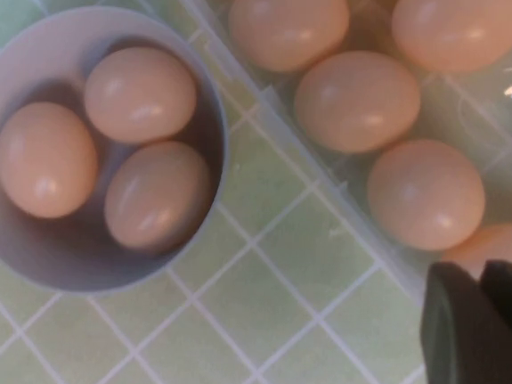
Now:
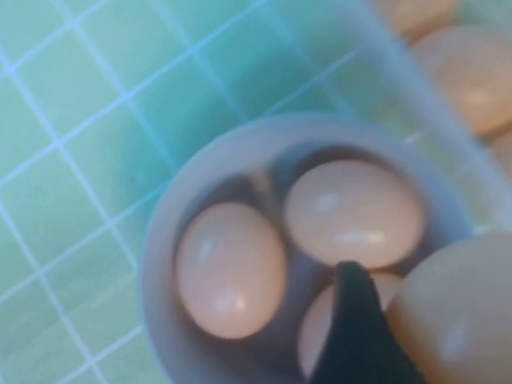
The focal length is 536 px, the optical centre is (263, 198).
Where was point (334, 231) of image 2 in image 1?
[122, 114]
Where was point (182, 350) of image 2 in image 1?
[18, 232]
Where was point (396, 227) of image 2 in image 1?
[172, 103]
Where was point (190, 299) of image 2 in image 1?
[11, 188]
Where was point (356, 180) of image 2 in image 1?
[136, 68]
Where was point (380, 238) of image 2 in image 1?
[160, 114]
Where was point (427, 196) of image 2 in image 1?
[201, 74]
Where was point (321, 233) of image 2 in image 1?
[113, 118]
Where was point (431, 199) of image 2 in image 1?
[204, 76]
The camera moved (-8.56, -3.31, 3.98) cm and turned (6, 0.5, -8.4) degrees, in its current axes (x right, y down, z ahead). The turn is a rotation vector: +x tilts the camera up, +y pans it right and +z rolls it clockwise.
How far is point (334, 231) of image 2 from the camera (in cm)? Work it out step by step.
Match in image 1: (122, 114)
Lens distortion: small
With the camera's turn undone = (122, 114) rotated by (-6, -0.5, 8.4) degrees = (128, 151)
Parallax in x = 128 − 334 = -206 px
Pixels from centre = 128 − 263 = -135 px
Depth = (focal length × move right − pixels from centre × move ahead) / parallax = (536 × (-8.56) − (-135) × 3.98) / (-206) = (-4588.16 − (-537.3)) / (-206) = -4050.86 / (-206) = 19.7 cm
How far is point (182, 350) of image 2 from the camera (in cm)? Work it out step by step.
Match in image 1: (18, 232)
Lens distortion: small
With the camera's turn undone = (18, 232) rotated by (-6, -0.5, 8.4) degrees = (4, 252)
Parallax in x = 4 − 182 = -178 px
Pixels from centre = 4 − 263 = -259 px
Depth = (focal length × move right − pixels from centre × move ahead) / parallax = (536 × (-8.56) − (-259) × 3.98) / (-178) = (-4588.16 − (-1030.82)) / (-178) = -3557.34 / (-178) = 20.0 cm
